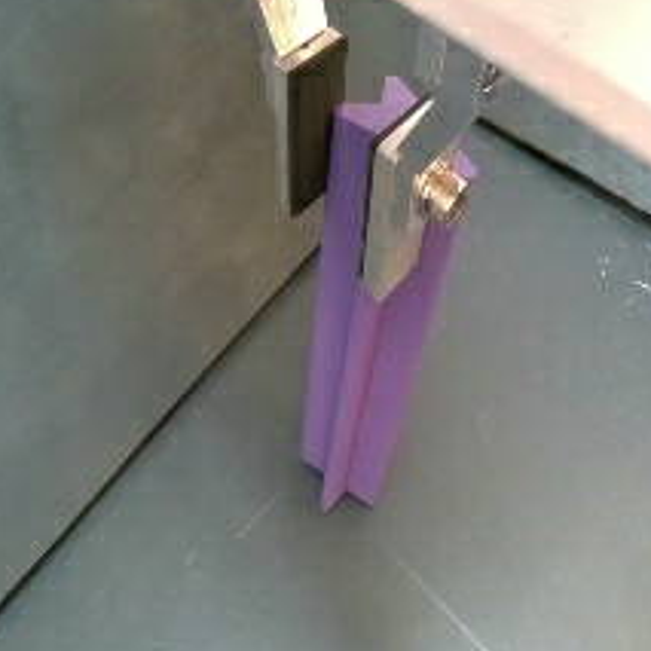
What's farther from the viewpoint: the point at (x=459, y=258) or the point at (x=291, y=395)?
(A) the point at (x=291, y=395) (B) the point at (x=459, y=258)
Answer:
(B) the point at (x=459, y=258)
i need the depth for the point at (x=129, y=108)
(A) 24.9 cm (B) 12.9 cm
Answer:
(A) 24.9 cm
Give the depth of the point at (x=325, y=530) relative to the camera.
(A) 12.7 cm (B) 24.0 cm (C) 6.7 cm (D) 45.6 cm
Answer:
(B) 24.0 cm
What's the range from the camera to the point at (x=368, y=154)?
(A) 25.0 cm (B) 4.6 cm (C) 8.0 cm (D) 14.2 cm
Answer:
(D) 14.2 cm
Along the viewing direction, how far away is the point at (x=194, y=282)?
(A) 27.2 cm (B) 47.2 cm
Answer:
(A) 27.2 cm
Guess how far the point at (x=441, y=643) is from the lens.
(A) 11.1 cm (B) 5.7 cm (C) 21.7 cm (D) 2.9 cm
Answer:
(C) 21.7 cm
